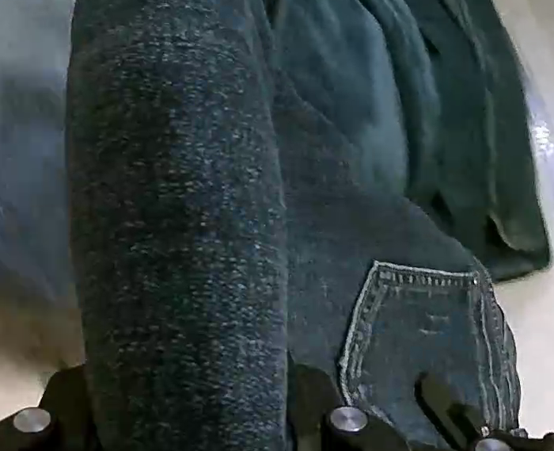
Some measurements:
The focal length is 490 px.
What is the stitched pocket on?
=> Dark denim clothing
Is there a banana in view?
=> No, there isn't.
What distance separates the point @ x=404, y=57 from the point at x=291, y=41, in metres?
=> The Euclidean distance from the point @ x=404, y=57 to the point at x=291, y=41 measures 0.187 metres.
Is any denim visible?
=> Yes, there is dark denim in view.
Next: depth of the point at x=553, y=18 minus depth of the point at x=502, y=72. (in metres)
=> From the camera, the point at x=553, y=18 is more distant than the point at x=502, y=72 by 0.362 metres.
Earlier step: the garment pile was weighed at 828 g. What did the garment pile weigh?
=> The garment pile weighed 828 g.
does the point @ x=404, y=57 exceed 1 metre in distance from the camera
=> No
